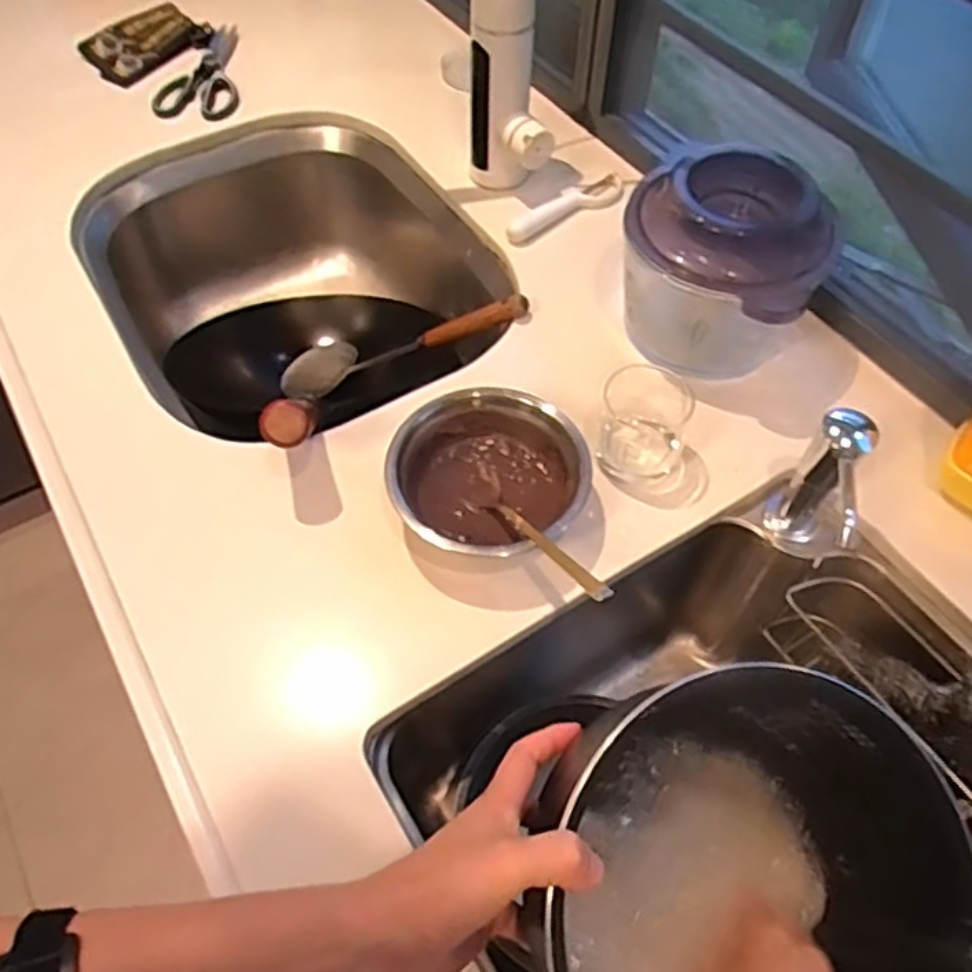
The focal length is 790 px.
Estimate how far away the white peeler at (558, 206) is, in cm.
83.6
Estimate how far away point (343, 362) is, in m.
0.85
